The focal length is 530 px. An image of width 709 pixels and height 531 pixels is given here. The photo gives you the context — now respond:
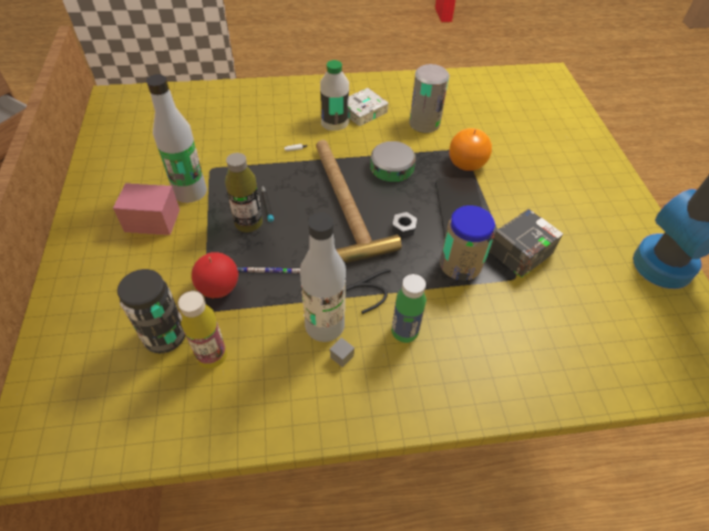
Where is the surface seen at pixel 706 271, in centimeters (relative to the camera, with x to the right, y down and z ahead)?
(129.3, 2.2, 194.5)

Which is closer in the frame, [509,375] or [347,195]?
[509,375]

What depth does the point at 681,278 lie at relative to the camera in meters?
0.843

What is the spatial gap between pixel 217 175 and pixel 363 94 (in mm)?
365

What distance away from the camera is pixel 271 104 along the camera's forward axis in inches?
45.38

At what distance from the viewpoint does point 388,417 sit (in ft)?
2.373

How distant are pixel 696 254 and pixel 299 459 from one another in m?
0.654

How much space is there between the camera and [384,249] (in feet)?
2.892

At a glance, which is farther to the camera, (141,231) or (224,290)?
(141,231)

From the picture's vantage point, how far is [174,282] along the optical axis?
85.4cm

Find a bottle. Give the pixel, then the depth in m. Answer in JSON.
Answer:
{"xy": [243, 194], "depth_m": 0.853}

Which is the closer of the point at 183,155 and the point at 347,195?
the point at 183,155

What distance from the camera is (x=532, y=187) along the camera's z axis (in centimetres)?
101.1

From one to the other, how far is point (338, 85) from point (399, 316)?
1.679 ft

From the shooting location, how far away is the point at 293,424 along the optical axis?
28.13 inches

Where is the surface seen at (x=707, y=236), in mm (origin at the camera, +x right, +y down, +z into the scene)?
(512, -43, 768)

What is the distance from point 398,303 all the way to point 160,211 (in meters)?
0.425

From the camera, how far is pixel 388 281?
0.865 meters

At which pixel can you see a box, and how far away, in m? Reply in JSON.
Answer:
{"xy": [524, 242], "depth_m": 0.852}
